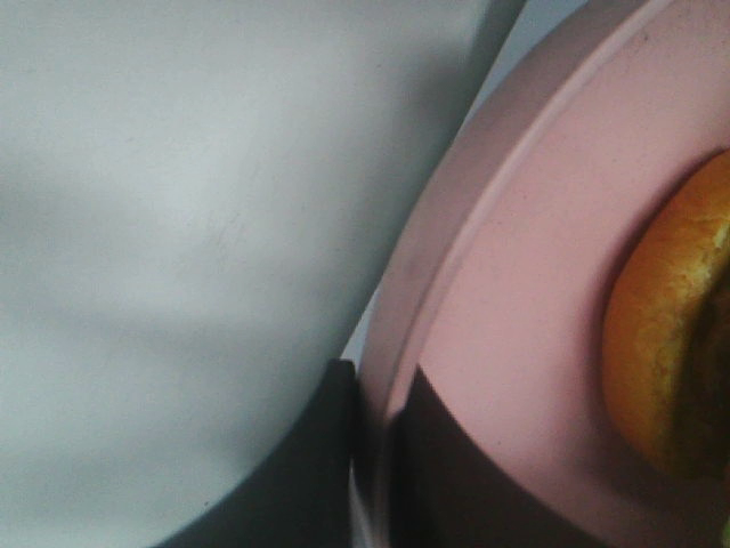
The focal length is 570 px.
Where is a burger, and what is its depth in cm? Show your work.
Location: (668, 330)
Endpoints: (665, 204), (665, 472)
Size in the image = 472 - 204 = 268 px
True size ≈ 6.2 cm
Depth = focal length * true size / size in the image = 570 * 6.2 / 268 = 13.2 cm
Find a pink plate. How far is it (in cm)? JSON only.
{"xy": [513, 263], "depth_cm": 11.9}
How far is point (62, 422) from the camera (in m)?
0.172
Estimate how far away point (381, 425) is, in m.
0.092
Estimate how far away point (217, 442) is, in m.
0.208
